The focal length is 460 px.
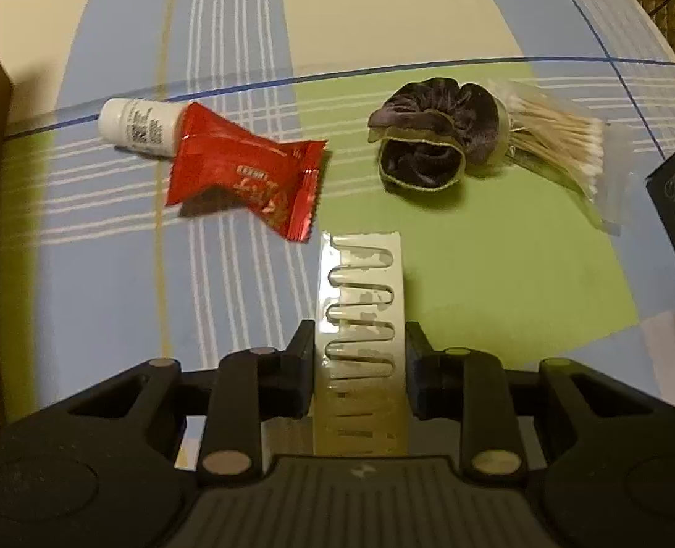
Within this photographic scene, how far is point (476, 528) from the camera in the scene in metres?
0.051

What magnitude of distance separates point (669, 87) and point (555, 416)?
0.325 meters

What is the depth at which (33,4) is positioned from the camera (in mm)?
240

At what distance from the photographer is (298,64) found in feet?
0.768

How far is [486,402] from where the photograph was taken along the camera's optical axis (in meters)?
0.080

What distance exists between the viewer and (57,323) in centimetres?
18.1

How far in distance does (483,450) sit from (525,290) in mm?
151

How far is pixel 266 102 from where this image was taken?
22.4 cm

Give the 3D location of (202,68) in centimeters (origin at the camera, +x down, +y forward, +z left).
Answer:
(-11.1, 22.9, 7.6)

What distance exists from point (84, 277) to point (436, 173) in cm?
16.4

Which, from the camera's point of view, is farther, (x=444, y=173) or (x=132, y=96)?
(x=132, y=96)

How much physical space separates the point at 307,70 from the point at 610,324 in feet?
0.681

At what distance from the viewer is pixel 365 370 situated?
0.137m

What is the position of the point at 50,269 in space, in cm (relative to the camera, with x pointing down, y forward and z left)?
(0.1, 18.8, 13.6)

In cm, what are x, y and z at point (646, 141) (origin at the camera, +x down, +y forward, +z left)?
(-8.1, 24.1, -19.9)

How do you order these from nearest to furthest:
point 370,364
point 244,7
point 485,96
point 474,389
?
point 474,389, point 370,364, point 485,96, point 244,7

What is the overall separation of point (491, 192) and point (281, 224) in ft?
0.339

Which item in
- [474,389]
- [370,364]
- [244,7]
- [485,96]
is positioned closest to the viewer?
[474,389]

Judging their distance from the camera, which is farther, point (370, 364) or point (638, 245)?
point (638, 245)

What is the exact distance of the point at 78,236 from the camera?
19.4 cm

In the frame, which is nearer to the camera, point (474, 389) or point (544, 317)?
point (474, 389)

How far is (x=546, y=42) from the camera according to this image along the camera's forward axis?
0.260 metres

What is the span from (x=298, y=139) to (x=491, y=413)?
0.174 m
